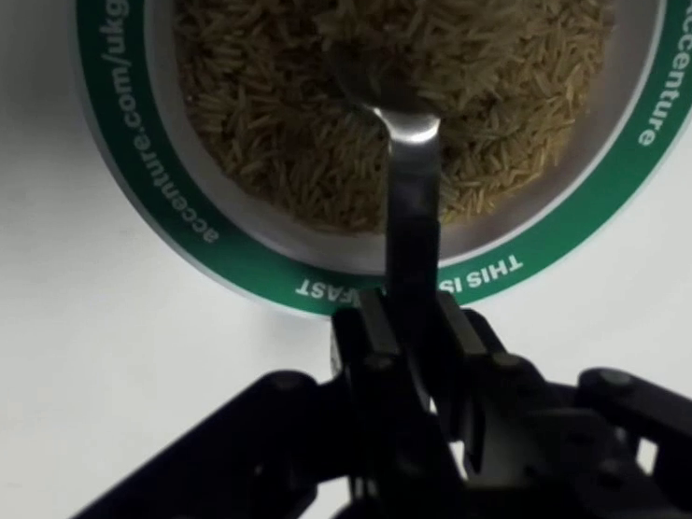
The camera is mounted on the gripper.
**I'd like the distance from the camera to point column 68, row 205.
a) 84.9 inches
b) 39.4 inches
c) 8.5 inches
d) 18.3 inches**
c)

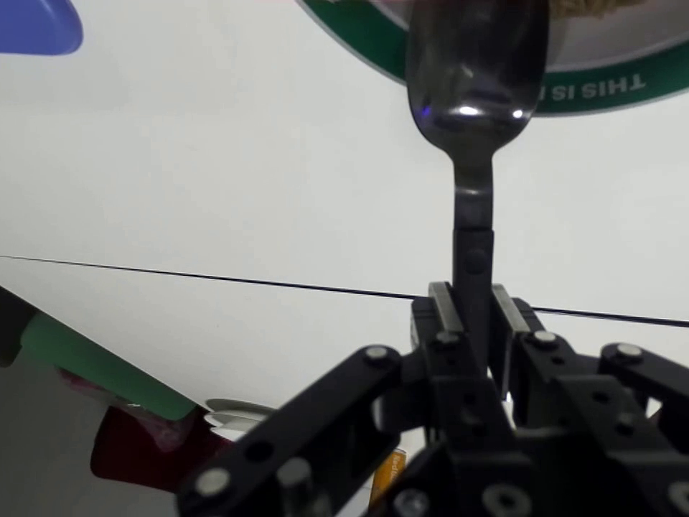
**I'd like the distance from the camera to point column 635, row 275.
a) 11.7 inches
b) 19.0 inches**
a)

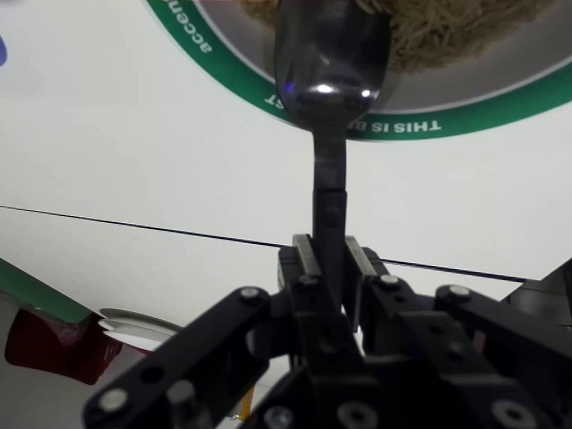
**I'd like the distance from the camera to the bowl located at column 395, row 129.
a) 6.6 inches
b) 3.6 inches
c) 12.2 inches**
a)

